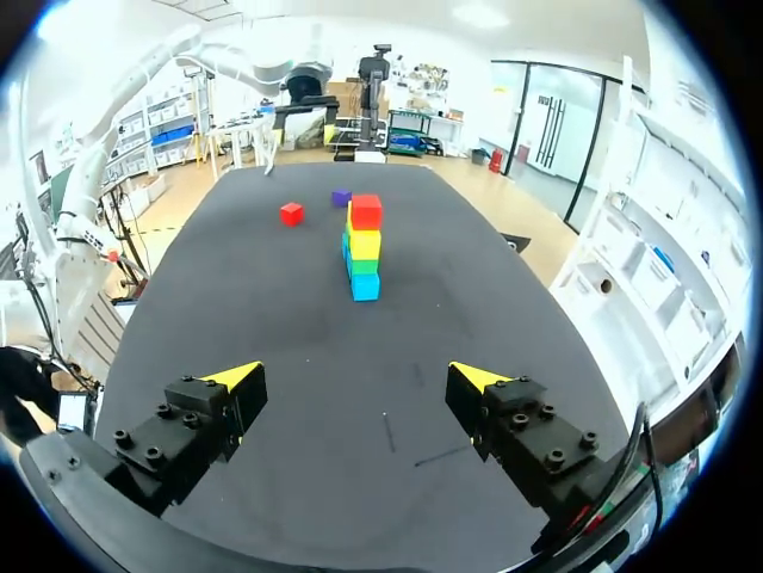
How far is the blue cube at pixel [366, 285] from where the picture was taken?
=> Around 12.0 in
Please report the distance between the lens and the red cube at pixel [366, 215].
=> Around 10.3 in
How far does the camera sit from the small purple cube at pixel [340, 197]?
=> Around 19.6 in
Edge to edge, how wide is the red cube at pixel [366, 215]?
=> Around 1.3 in
